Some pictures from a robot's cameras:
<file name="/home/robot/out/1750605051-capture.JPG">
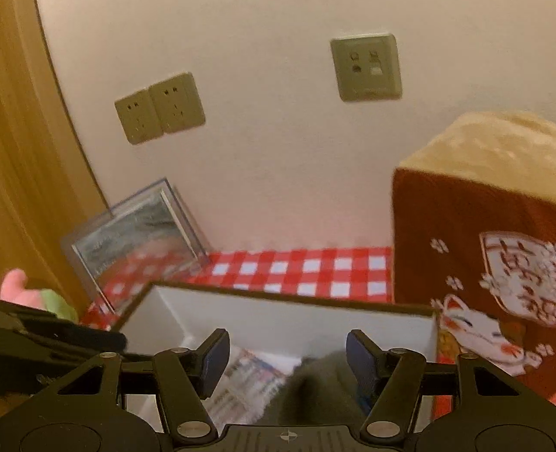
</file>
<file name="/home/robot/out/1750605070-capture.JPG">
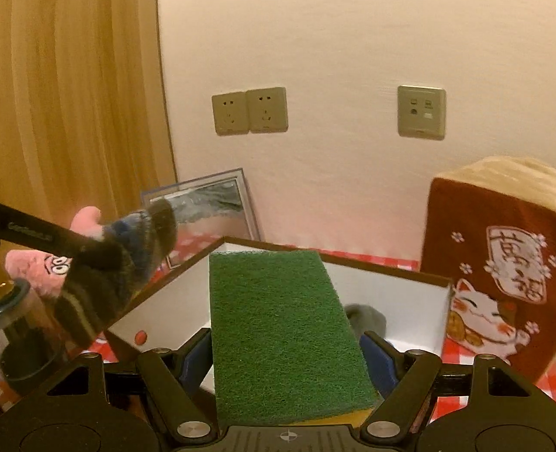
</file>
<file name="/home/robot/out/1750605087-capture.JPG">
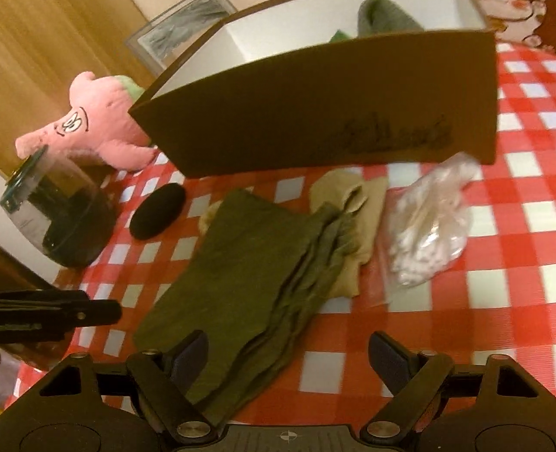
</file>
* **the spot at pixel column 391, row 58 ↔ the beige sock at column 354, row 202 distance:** 0.105 meters.
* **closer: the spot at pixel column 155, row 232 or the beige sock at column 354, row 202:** The beige sock at column 354, row 202.
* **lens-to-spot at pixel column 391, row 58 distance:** 0.181 meters.
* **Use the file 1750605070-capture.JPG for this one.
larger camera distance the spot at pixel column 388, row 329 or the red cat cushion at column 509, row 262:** The spot at pixel column 388, row 329.
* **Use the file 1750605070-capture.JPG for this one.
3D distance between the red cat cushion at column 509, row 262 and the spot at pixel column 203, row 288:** 0.413 meters.
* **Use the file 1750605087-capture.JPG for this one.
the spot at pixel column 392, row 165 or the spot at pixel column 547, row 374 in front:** The spot at pixel column 547, row 374.
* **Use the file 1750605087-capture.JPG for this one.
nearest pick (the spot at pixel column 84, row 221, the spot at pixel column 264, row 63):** The spot at pixel column 264, row 63.
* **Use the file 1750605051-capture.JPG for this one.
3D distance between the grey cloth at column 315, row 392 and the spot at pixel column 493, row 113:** 0.355 meters.
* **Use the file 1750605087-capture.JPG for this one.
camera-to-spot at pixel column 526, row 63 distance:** 0.265 meters.
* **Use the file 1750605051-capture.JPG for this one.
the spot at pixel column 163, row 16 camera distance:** 0.398 meters.
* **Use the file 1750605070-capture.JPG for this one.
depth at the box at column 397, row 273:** 0.369 meters.
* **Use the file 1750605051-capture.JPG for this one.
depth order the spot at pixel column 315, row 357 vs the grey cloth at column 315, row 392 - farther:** The spot at pixel column 315, row 357.
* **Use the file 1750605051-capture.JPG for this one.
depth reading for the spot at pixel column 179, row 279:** 0.553 meters.
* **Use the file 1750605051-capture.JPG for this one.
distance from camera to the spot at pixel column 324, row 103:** 0.422 meters.
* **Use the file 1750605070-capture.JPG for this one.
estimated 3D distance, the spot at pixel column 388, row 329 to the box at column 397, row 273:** 0.090 meters.
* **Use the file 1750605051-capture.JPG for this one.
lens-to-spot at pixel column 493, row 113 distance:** 0.300 meters.
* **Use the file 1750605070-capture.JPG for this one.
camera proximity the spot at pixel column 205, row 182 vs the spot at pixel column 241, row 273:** The spot at pixel column 241, row 273.
